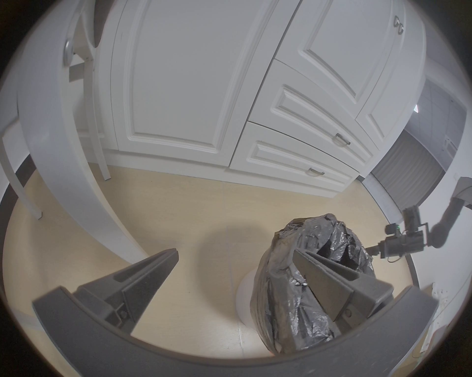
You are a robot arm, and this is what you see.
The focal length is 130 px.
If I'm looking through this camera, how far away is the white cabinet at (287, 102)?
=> About 30.5 cm.
